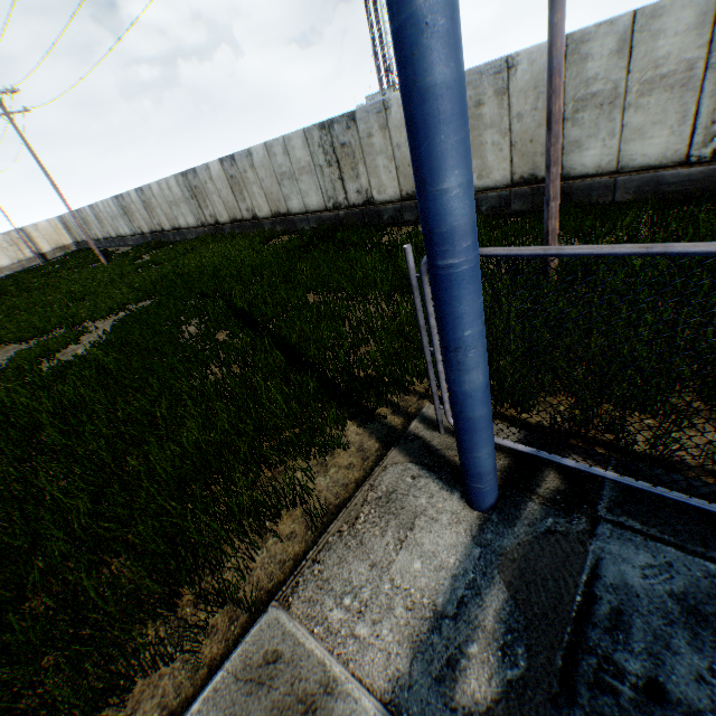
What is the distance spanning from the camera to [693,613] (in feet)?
7.65

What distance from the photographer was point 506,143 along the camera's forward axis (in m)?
9.52

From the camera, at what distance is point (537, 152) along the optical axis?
922 centimetres

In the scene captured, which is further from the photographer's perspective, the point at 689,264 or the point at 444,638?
the point at 689,264

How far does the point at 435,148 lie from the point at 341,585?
10.7ft

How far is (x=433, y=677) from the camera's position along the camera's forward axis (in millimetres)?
2404

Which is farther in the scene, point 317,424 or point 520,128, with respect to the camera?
point 520,128

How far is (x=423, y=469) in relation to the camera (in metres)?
3.81

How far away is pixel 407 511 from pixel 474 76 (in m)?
10.6

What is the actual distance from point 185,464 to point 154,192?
78.6 feet

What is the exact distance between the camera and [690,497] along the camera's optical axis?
2.73 metres

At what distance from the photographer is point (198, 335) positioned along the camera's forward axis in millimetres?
9016

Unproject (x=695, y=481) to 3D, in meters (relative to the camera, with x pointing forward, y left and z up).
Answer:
(3.00, -2.83, -1.04)

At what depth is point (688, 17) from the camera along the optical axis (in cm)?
664

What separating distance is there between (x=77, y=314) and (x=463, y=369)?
16240 mm

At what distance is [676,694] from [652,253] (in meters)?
2.53

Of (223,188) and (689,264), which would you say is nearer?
(689,264)

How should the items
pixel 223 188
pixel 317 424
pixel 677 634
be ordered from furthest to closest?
1. pixel 223 188
2. pixel 317 424
3. pixel 677 634

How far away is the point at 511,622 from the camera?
8.32 ft

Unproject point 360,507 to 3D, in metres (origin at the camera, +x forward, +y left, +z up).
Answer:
(3.62, -0.03, -1.51)

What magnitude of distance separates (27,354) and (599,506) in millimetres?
14390

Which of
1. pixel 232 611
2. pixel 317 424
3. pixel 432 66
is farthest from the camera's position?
pixel 317 424

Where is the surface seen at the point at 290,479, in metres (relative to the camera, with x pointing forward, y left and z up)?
(4.07, 0.77, -1.38)
